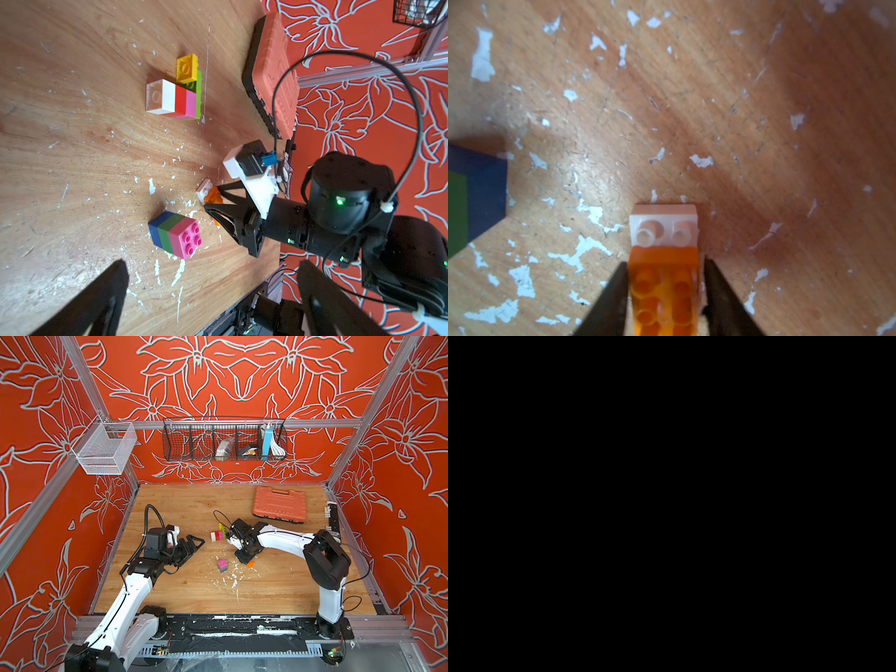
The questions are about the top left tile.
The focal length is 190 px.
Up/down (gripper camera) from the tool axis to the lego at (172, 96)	Up.
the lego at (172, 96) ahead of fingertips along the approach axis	173 millimeters.
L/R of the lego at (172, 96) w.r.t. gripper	Left.
